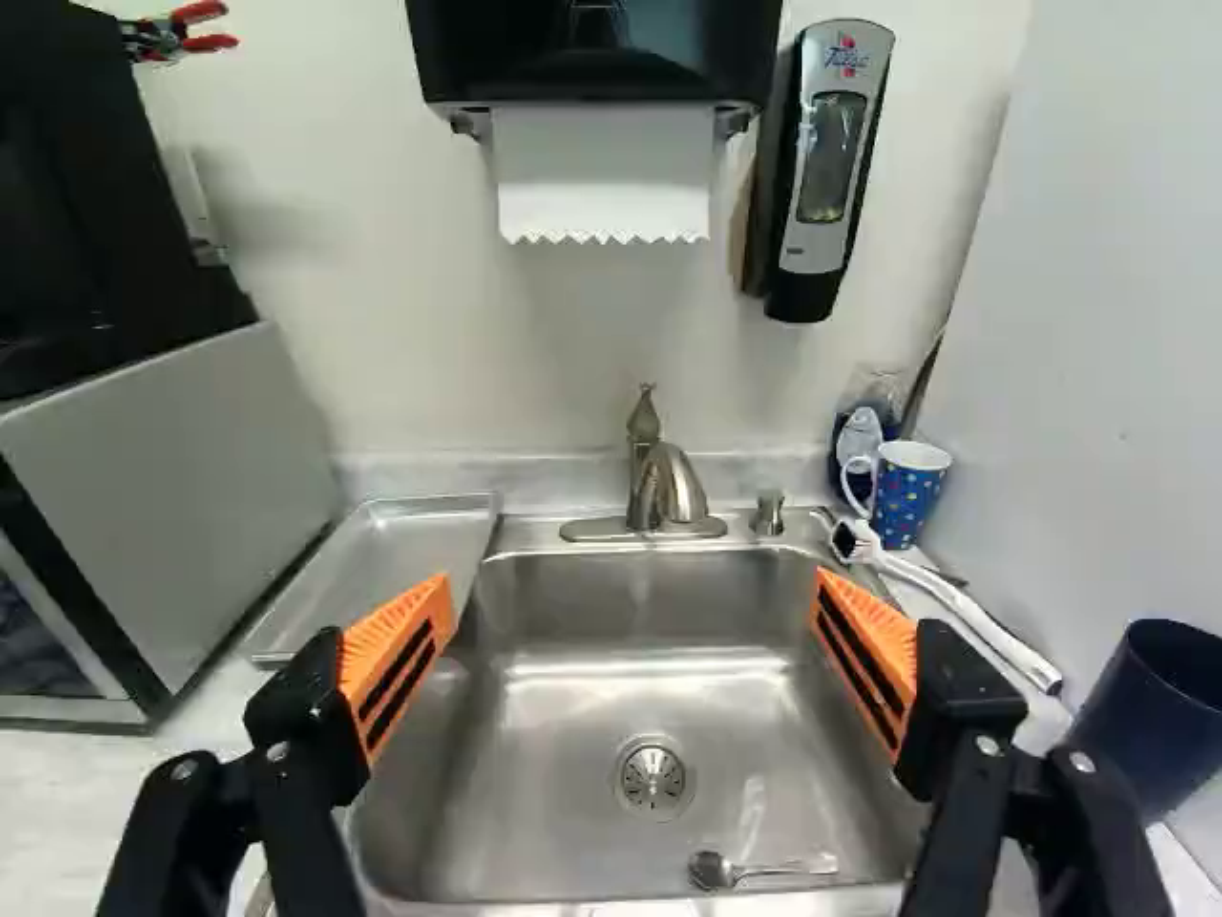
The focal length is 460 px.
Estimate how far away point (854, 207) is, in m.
0.52
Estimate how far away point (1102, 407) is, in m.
0.41
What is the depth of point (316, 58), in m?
0.49
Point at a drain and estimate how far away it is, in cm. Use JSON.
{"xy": [652, 774], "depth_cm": 60.1}
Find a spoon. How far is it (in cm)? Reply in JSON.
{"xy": [711, 870], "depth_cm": 50.4}
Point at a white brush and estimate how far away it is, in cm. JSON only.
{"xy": [854, 543], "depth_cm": 61.3}
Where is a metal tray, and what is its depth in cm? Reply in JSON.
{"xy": [396, 543], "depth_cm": 68.1}
